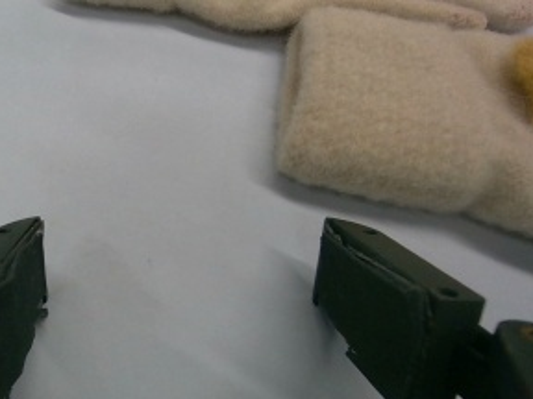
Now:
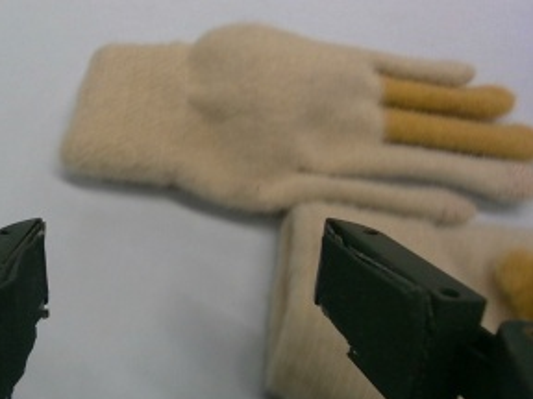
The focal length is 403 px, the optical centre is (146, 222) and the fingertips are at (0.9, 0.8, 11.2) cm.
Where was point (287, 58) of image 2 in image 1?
out of view
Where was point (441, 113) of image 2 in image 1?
out of view
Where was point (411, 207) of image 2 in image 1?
[424, 11]
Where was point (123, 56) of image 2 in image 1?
out of view
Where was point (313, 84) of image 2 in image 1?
out of view
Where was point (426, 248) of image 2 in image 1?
[441, 46]
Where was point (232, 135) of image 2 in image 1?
out of view
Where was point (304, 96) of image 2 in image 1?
out of view
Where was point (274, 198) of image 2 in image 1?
[283, 7]
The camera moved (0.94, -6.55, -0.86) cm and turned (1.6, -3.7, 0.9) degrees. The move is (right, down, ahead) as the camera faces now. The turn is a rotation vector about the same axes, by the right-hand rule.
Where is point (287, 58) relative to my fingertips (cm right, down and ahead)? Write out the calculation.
Match in image 1: out of view, so can't triangulate
Estimated depth ≈ 16.8 cm
Right of the camera = (x - centre x) · depth / focal length = (287 - 146) · 16.8 / 403 = 5.9 cm
Down from the camera = (y - centre y) · depth / focal length = (58 - 222) · 16.8 / 403 = -6.8 cm
From the fingertips = (right, down, depth) - fingertips = (5.9, -6.8, 16.8) - (0.9, 0.8, 11.2) = (5.0, -7.6, 5.6) cm
Between the fingers? no
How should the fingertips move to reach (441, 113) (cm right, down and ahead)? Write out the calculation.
Match in image 1: out of view, so can't triangulate
Estimated depth ≈ 17.4 cm
Right of the camera ≈ 12.9 cm
Down from the camera ≈ -4.8 cm
From the fingertips = (right, down, depth) - fingertips = (12.9, -4.8, 17.4) - (0.9, 0.8, 11.2) = (12.0, -5.6, 6.2) cm
Between the fingers? no
